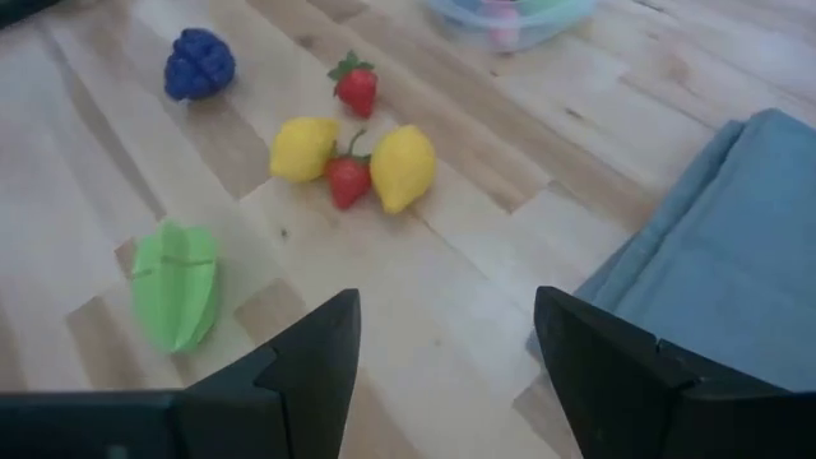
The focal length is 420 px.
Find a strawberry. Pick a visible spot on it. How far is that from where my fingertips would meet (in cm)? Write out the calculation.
Where the fingertips would meet: pixel (450, 303), depth ≈ 10.9 cm
Strawberry: pixel (355, 88), depth ≈ 31.9 cm
Forward = object depth - fingertip depth = 31.9 - 10.9 = 21.0 cm
Right of the fingertips ≈ -5.3 cm
Down from the fingertips ≈ -12.9 cm
Straight-line distance = sqrt(forward^2 + right^2 + down^2) = sqrt(21.0^2 + (-5.3)^2 + (-12.9)^2) = 25.2 cm
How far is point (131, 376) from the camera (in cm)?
24.7
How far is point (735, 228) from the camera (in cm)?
24.1
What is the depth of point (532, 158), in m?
0.299
